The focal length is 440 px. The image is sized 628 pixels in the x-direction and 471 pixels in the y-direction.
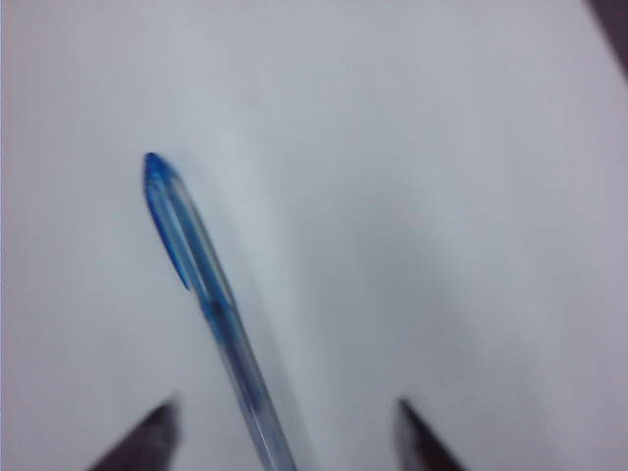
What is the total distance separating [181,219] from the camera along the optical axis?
0.601ft

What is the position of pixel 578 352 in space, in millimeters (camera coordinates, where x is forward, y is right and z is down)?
(183, 105, 48)

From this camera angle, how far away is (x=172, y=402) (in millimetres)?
190

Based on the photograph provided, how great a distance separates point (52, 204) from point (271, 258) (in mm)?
96

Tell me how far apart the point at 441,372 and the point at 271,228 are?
92 millimetres

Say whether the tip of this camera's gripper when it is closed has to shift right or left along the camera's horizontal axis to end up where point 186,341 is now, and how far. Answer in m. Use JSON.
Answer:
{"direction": "left", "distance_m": 0.047}

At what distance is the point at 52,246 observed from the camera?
191 millimetres

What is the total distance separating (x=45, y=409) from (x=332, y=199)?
153mm

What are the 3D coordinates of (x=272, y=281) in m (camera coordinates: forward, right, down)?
(0.187, -0.020, 0.020)

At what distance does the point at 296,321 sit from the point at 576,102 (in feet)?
0.475

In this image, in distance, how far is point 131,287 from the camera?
19.0cm

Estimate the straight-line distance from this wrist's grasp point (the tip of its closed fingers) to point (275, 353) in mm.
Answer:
94

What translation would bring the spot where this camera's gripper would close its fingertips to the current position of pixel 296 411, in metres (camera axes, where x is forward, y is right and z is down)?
(0.092, -0.001, 0.037)

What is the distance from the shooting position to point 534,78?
0.181m

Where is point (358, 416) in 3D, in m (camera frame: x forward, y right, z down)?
(0.187, 0.016, 0.076)

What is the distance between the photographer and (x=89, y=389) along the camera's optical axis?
19.1 cm

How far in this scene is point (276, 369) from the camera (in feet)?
0.617

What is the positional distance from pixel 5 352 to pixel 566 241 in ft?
0.791

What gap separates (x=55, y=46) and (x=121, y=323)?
120 millimetres

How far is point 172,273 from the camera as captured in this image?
0.619 ft

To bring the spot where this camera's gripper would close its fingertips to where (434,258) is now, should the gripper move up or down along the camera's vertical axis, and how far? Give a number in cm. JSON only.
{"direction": "up", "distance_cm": 2.7}

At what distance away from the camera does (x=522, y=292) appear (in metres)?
0.183
